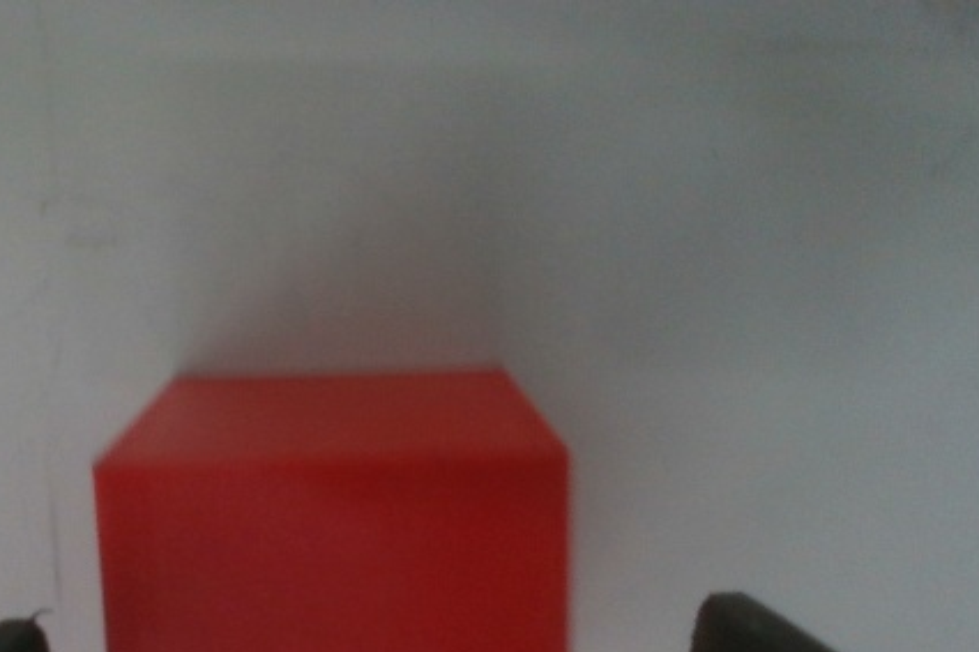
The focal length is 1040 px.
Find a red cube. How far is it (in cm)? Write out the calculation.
Location: (330, 602)
Edges: (104, 599), (567, 599)
Span in the image = 567 - 104 = 463 px
Real span ~ 5.4 cm
Distance = focal length * real span / span in the image = 1040 * 5.4 / 463 = 12.1 cm
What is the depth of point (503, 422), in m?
0.13
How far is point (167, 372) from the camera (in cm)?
15.3
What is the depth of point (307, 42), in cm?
14.3
